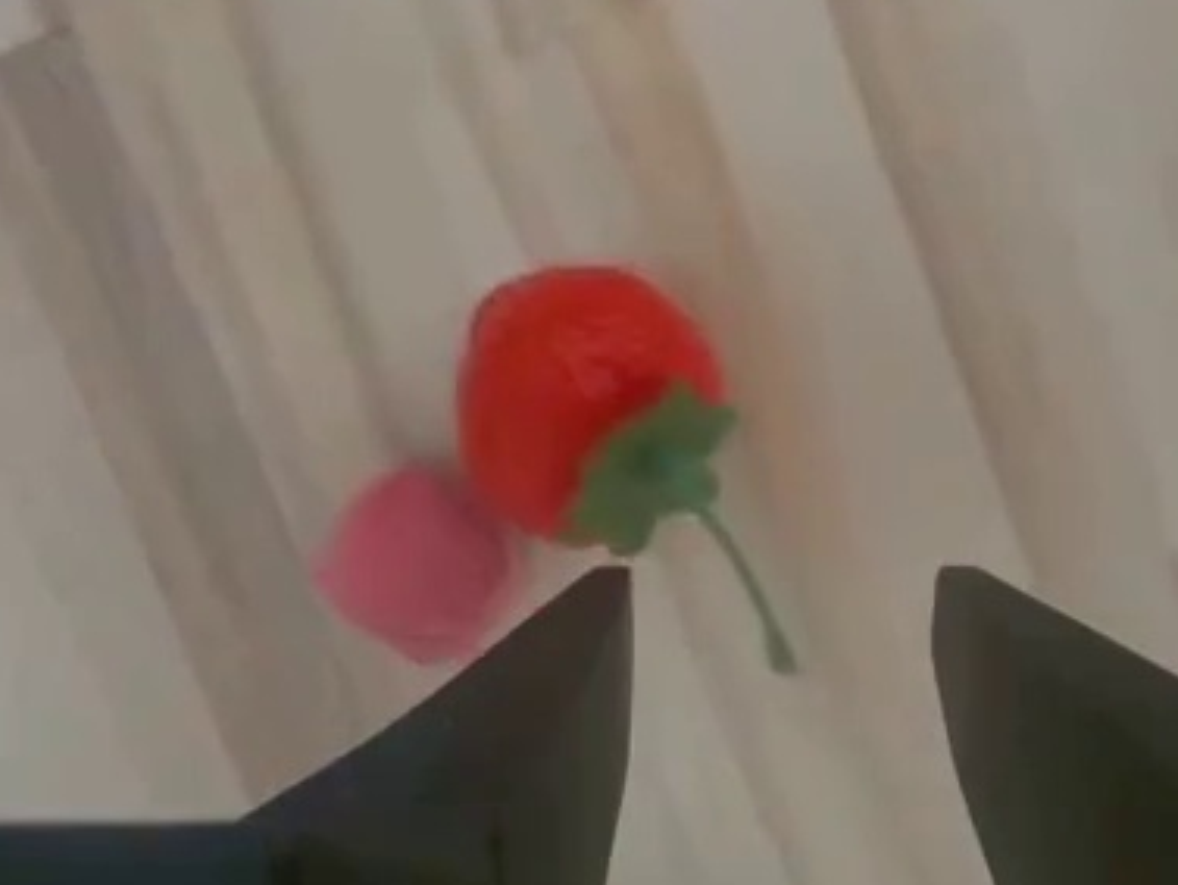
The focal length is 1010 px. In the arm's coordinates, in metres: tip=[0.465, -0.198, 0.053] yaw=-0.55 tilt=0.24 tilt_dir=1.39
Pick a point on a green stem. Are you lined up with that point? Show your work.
Green stem: pixel (782, 658)
Where the gripper would land: (798, 488)
Error right in the image ≈ -0.002 m
Error up in the image ≈ -0.028 m
Image right, in the arm's axes = (cos(yaw), sin(yaw)) = (cos(-0.55), sin(-0.55)) = (0.853, -0.523)
Image up, in the arm's axes = (-sin(yaw), cos(yaw)) = (0.523, 0.853)
Move = error right × image right + error up × image up = -0.002 × (0.853, -0.523) + (-0.028) × (0.523, 0.853) = (-0.016, -0.023) m
Target = tip + move = (0.465, -0.198) + (-0.016, -0.023) = (0.449, -0.221) m
Distance to move = √((-0.016)² + (-0.023)²) = 0.028 m
Lined up (within 0.02 m)? 0.028 ≥ 0.02, so no
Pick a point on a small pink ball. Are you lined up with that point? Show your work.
Small pink ball: pixel (414, 564)
Where the gripper would land: (798, 488)
Error right in the image ≈ -0.060 m
Error up in the image ≈ -0.010 m
Image right, in the arm's axes = (cos(yaw), sin(yaw)) = (cos(-0.55), sin(-0.55)) = (0.853, -0.523)
Image up, in the arm's axes = (-sin(yaw), cos(yaw)) = (0.523, 0.853)
Move = error right × image right + error up × image up = -0.060 × (0.853, -0.523) + (-0.010) × (0.523, 0.853) = (-0.056, 0.023) m
Target = tip + move = (0.465, -0.198) + (-0.056, 0.023) = (0.409, -0.175) m
Distance to move = √((-0.056)² + 0.023²) = 0.061 m
Lined up (within 0.02 m)? 0.061 ≥ 0.02, so no
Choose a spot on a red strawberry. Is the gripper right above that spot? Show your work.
Red strawberry: pixel (595, 417)
Where the gripper would land: (798, 488)
Error right in the image ≈ -0.027 m
Error up in the image ≈ 0.016 m
Image right, in the arm's axes = (cos(yaw), sin(yaw)) = (cos(-0.55), sin(-0.55)) = (0.853, -0.523)
Image up, in the arm's axes = (-sin(yaw), cos(yaw)) = (0.523, 0.853)
Move = error right × image right + error up × image up = -0.027 × (0.853, -0.523) + 0.016 × (0.523, 0.853) = (-0.015, 0.028) m
Target = tip + move = (0.465, -0.198) + (-0.015, 0.028) = (0.450, -0.170) m
Distance to move = √((-0.015)² + 0.028²) = 0.032 m
Lined up (within 0.02 m)? 0.032 ≥ 0.02, so no
